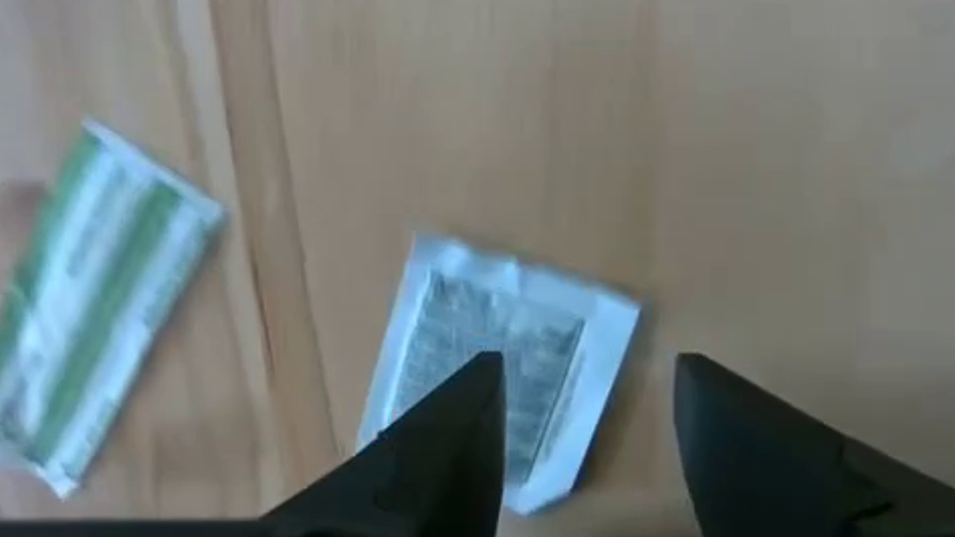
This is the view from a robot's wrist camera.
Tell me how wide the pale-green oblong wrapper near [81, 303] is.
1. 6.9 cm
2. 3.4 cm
2.

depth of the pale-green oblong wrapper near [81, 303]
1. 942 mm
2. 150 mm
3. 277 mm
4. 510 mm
2.

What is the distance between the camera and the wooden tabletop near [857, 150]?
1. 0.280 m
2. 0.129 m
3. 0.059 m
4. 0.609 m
2.

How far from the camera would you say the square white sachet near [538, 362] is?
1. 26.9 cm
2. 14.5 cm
2.

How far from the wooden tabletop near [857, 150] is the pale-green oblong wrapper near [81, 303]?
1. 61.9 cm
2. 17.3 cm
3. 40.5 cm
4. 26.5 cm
2.

